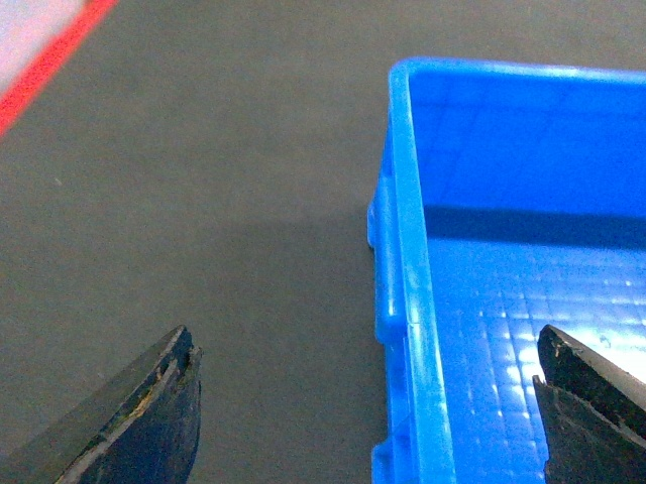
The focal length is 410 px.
Prompt: Which way should I jog the tool to line it up with the blue crate, left or right?
Response: Right.

Prompt: Does the TCP fall short of the blue crate after 400 millimetres along its heading? (yes/no)
Response: No.

